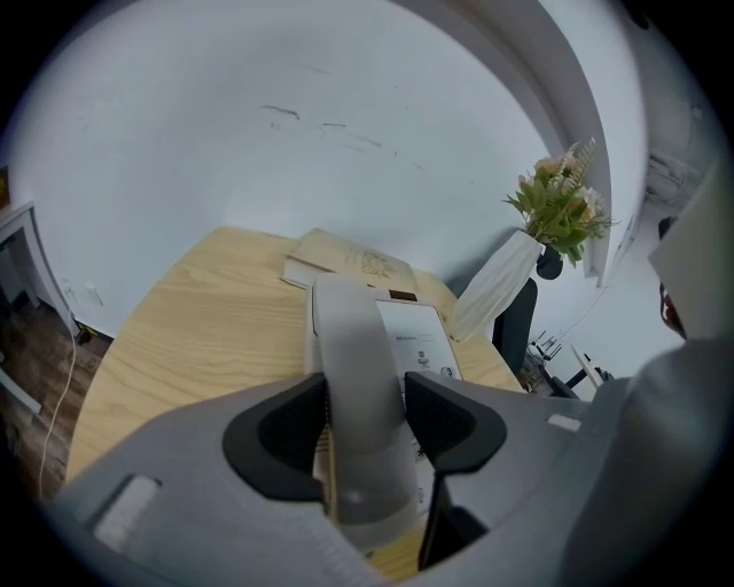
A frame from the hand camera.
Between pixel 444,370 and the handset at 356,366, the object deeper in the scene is pixel 444,370.
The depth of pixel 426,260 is 496 millimetres.
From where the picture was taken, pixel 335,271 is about 241 millimetres away.
